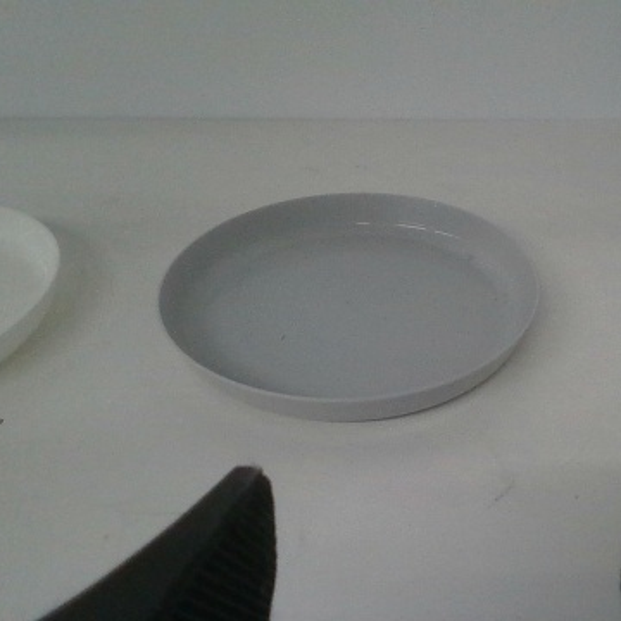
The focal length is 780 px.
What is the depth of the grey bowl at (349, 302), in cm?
37.8
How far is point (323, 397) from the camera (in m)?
0.350
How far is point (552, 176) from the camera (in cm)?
54.2
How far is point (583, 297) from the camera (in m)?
0.419
